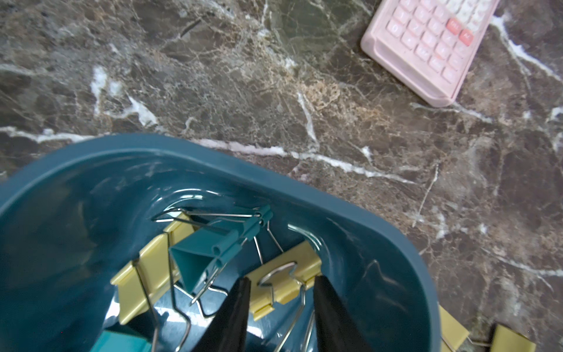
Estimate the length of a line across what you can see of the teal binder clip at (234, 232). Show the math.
Physical size ≈ 5.2 cm
Edges: (174, 259), (271, 217)
Size in the image = √((271 − 174)² + (259 − 217)²) = 106 px
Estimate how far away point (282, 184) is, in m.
0.068
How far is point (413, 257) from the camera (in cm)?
7.7
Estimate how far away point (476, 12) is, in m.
0.147
